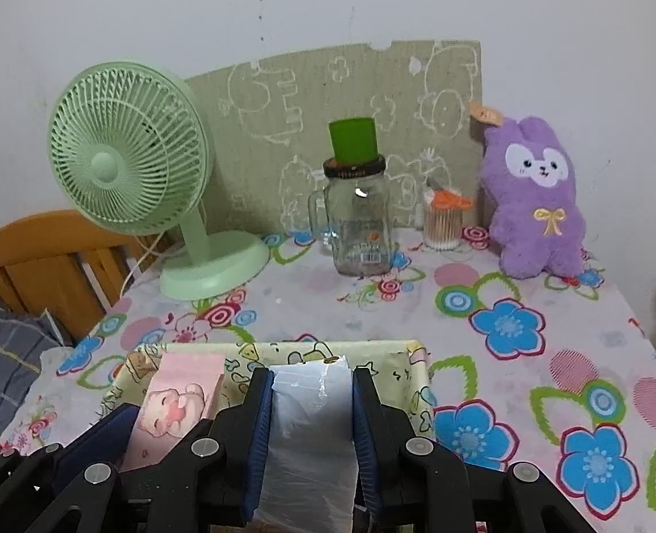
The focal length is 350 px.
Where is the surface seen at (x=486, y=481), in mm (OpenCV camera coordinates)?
(38, 50, 66)

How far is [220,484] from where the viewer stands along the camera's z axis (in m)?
0.064

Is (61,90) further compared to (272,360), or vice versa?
(61,90)

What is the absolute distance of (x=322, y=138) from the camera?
0.494 m

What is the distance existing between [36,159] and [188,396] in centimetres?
78.0

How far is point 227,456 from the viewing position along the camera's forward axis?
71mm

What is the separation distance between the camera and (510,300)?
354mm

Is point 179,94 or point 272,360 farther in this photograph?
point 179,94

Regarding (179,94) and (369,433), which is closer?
(369,433)

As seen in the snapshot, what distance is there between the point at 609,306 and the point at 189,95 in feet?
1.662

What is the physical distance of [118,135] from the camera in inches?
11.48

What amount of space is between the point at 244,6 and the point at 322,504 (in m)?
0.553

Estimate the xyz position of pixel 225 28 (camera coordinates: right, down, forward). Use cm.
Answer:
(-14.3, -35.1, 41.6)

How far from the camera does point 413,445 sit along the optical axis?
0.248 feet

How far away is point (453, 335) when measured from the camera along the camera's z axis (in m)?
0.325

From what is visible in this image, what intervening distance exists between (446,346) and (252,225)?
38.9cm

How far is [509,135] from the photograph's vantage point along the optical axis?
0.396m

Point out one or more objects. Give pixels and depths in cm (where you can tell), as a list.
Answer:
- purple plush rabbit [534, 196]: 36.2 cm
- floral tabletop [514, 334]: 31.0 cm
- clear-wrapped tissue pack [307, 449]
